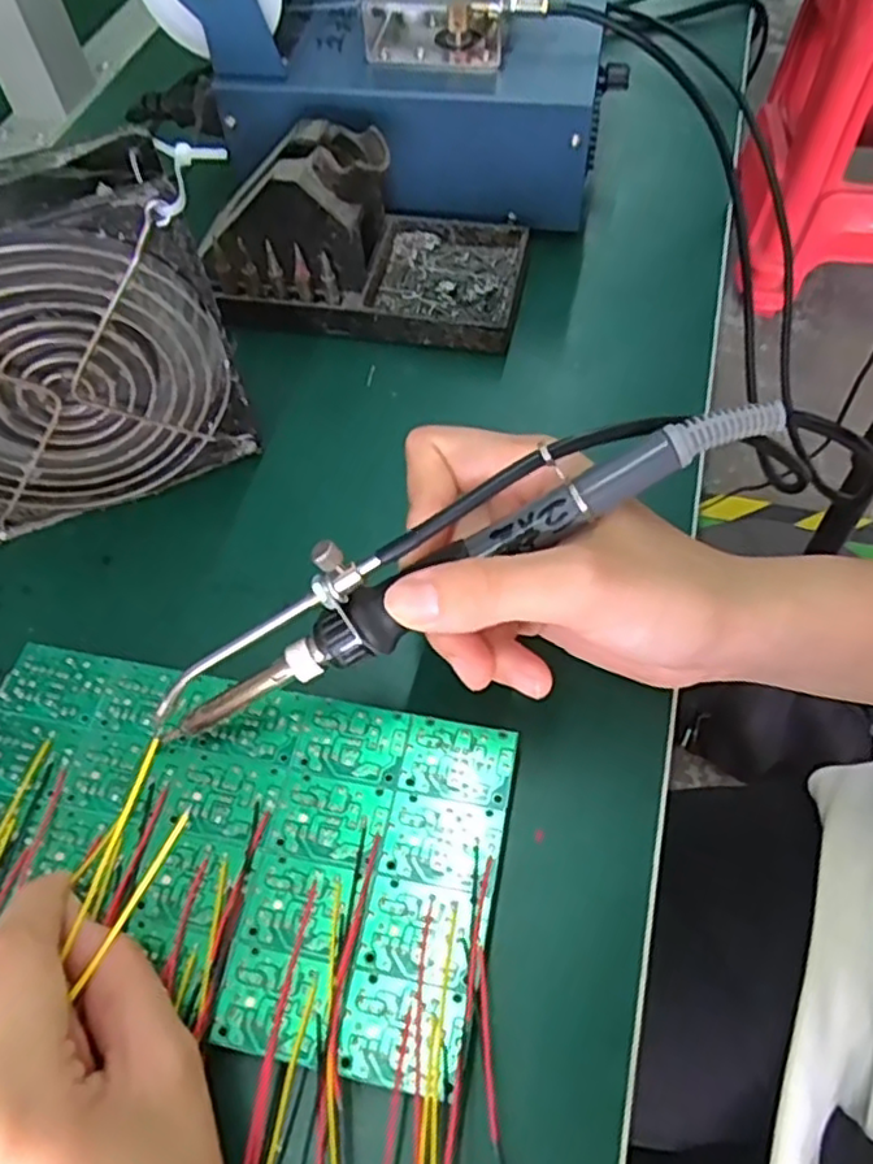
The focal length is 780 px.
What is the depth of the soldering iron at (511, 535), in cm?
22.5
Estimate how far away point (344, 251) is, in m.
0.327
